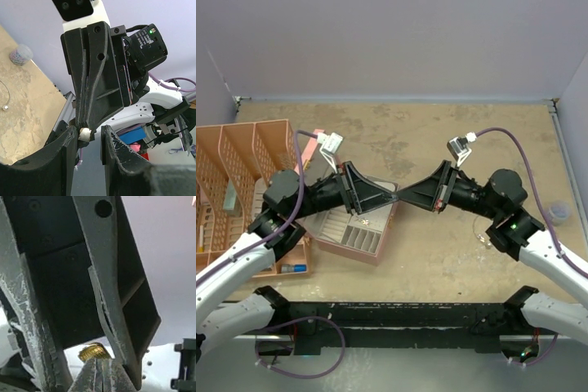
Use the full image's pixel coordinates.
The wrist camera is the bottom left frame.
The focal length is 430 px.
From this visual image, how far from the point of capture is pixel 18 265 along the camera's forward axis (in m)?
0.183

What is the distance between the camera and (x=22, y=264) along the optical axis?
0.183 meters

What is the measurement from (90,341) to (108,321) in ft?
0.148

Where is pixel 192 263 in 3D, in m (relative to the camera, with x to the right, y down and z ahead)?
(0.172, -0.055, 0.776)

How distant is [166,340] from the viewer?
0.856 meters

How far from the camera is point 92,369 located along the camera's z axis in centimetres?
12.5

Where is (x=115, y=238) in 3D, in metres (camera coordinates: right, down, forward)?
(0.007, -0.023, 0.185)

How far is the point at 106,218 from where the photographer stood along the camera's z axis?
19.0 cm

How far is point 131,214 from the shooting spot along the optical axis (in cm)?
73.2

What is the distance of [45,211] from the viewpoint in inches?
8.01

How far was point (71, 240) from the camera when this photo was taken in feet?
0.672
